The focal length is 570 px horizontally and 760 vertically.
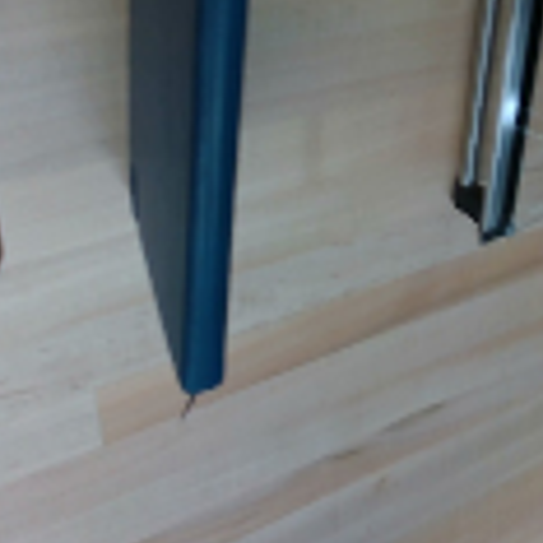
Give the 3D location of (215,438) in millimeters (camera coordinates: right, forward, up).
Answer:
(-41, 427, -93)

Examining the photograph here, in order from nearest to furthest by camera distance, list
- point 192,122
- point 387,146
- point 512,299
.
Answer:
point 192,122 → point 387,146 → point 512,299

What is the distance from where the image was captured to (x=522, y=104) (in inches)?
15.30

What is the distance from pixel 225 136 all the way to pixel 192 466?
275mm

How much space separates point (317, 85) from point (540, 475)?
439mm

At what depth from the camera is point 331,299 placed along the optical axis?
1.409 feet

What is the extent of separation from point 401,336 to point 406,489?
0.13m

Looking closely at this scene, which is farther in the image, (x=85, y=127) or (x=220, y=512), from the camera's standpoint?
(x=220, y=512)

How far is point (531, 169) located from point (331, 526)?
28.4 cm

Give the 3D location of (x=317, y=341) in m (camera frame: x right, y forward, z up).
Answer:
(0.036, 0.437, -0.040)

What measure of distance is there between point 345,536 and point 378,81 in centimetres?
30.8

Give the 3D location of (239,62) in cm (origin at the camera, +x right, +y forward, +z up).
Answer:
(-1.1, 19.0, 5.2)

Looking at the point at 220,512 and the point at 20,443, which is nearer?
the point at 20,443

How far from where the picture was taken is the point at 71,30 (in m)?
0.30

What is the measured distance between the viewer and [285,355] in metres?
0.43

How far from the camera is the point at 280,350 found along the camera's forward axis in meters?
0.42

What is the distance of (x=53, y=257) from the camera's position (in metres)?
0.34

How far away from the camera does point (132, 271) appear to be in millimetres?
360

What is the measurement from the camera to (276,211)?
386 mm

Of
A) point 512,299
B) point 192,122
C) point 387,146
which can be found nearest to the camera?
point 192,122

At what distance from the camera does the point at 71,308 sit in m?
0.35

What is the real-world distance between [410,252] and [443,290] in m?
0.05

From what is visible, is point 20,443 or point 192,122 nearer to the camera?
point 192,122
